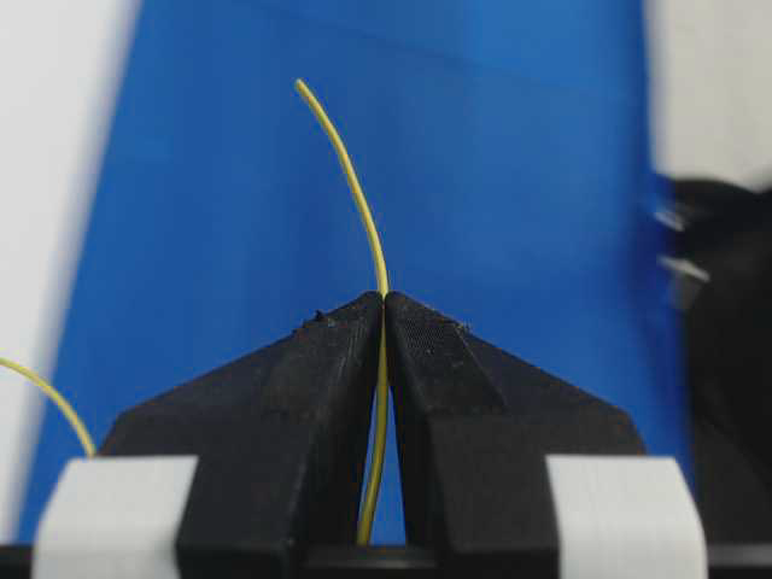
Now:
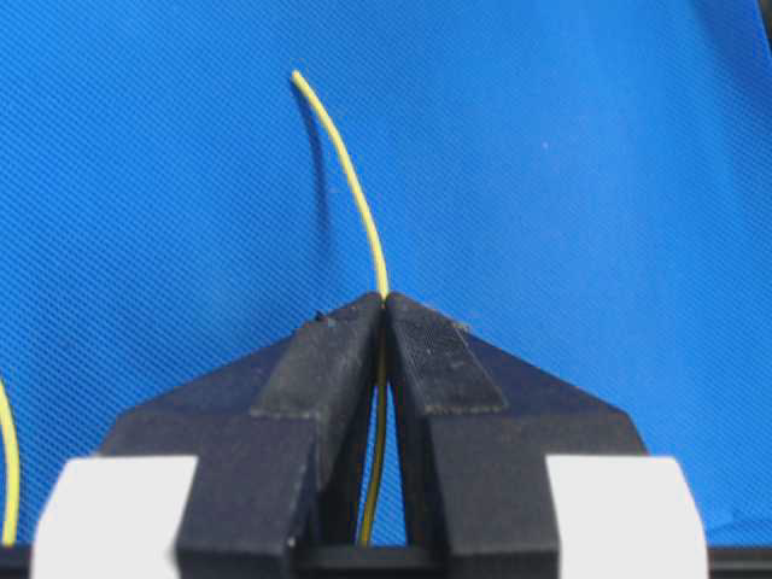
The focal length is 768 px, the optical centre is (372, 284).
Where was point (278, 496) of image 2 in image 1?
on the gripper
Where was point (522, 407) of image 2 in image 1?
on the gripper
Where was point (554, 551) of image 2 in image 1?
on the gripper
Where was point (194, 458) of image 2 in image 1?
on the gripper
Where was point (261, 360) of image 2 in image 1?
on the gripper
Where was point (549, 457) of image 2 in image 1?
on the gripper
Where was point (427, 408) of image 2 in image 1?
on the gripper
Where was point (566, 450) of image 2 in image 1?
on the gripper
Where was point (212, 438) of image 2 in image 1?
on the gripper
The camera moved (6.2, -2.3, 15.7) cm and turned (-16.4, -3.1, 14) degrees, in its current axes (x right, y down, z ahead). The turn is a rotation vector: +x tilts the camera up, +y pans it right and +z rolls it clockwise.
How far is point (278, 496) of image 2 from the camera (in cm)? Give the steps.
Match in image 1: it moves with the camera, so can't triangulate
Depth: about 6.7 cm
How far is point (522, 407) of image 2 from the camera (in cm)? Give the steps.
Match in image 1: it moves with the camera, so can't triangulate
Depth: about 8.1 cm
